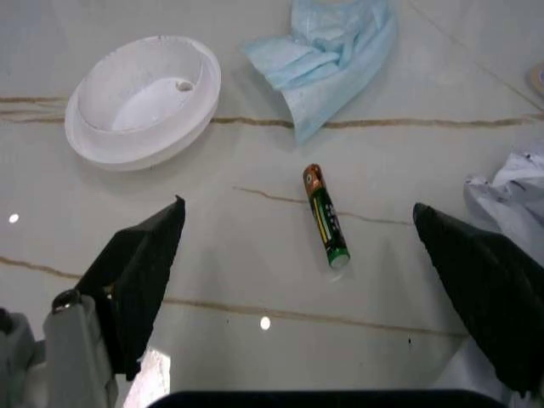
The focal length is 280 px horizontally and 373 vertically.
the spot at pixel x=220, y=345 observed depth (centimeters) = 11.1
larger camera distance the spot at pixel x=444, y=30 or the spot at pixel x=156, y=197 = spot at pixel x=444, y=30
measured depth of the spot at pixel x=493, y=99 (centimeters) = 17.4
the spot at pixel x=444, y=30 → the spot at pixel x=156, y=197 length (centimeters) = 23.4
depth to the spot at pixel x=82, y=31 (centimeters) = 24.1
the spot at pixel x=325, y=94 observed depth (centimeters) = 16.1
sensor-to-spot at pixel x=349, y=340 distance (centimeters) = 10.9
